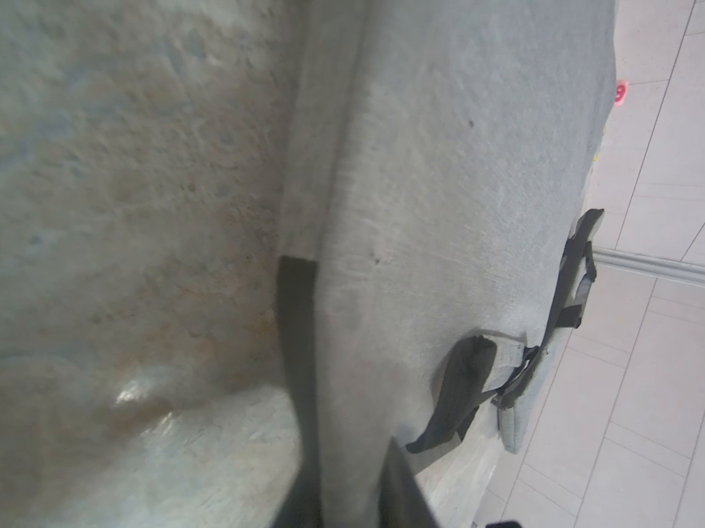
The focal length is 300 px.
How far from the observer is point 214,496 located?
0.101 m

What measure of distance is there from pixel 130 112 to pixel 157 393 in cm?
6.4

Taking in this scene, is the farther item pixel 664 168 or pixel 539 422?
pixel 539 422

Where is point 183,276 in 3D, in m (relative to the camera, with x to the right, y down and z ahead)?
(-0.044, 0.003, 0.077)

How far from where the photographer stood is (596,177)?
637mm

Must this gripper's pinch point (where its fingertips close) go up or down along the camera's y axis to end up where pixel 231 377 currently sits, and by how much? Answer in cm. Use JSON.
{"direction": "up", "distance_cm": 1.9}

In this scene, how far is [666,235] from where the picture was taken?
0.674 m

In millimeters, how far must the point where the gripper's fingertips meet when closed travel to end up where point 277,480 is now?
55

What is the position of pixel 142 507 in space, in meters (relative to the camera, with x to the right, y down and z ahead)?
(-0.060, 0.066, 0.084)

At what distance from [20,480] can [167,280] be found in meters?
0.048

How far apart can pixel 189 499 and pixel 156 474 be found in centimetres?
1.8

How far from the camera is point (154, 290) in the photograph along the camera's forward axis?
0.073 m

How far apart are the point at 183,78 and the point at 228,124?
12 millimetres

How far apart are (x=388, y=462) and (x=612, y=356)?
90.7cm

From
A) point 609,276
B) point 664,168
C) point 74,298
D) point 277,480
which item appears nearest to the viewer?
point 74,298

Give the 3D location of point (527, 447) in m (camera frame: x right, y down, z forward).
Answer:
(0.435, 0.427, 0.713)

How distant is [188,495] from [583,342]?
92.6 cm

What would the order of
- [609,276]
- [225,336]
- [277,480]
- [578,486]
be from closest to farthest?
[225,336], [277,480], [578,486], [609,276]

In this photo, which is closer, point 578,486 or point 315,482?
point 315,482

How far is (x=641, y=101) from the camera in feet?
1.544

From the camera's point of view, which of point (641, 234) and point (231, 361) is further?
point (641, 234)

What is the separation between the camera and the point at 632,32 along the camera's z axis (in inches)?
15.92

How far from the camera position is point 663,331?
682mm

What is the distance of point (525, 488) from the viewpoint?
688 mm

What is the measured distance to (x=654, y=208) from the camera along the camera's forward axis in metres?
0.627

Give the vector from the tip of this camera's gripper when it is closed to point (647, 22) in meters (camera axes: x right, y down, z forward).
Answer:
(0.388, -0.352, 0.295)

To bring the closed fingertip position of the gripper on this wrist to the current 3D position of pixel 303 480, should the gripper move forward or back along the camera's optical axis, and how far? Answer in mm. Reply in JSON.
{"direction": "back", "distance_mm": 24}
